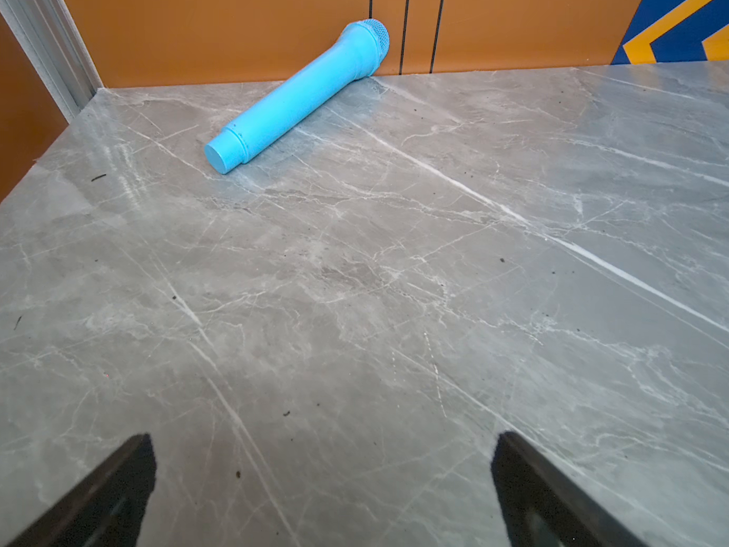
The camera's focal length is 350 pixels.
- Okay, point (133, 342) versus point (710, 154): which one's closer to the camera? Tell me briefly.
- Closer: point (133, 342)
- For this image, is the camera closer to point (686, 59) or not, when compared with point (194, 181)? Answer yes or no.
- no
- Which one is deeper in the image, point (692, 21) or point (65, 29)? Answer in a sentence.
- Point (692, 21) lies farther out.
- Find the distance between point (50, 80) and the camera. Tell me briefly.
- Approximately 33.3 centimetres.
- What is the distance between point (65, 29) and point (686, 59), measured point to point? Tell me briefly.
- Looks like 69.0 centimetres.
